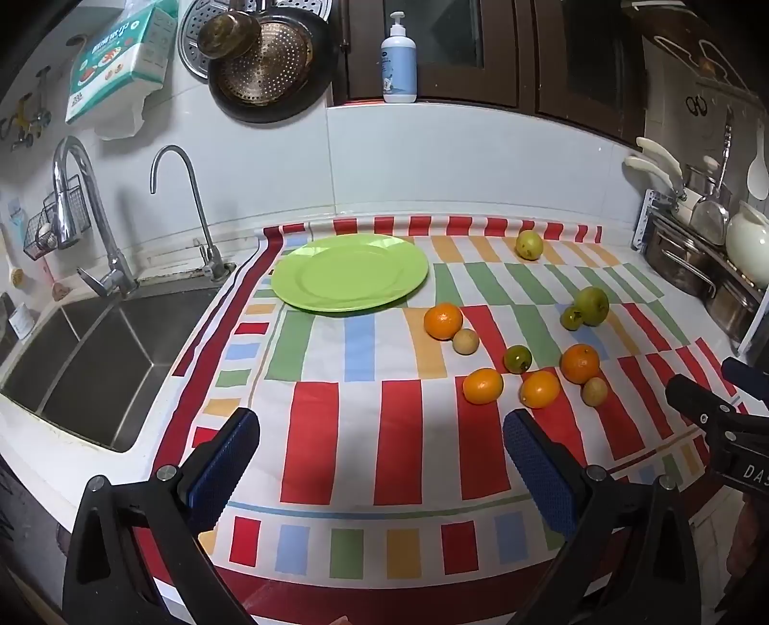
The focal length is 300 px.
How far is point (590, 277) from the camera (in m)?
0.414
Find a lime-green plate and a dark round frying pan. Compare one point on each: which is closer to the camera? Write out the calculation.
Lime-green plate: pixel (345, 272), depth ≈ 42.3 cm
Dark round frying pan: pixel (305, 83), depth ≈ 33.1 cm
Compare the depths: 33.1 < 42.3
Closer to the camera: dark round frying pan
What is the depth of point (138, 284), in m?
0.499
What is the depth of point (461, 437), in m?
0.221
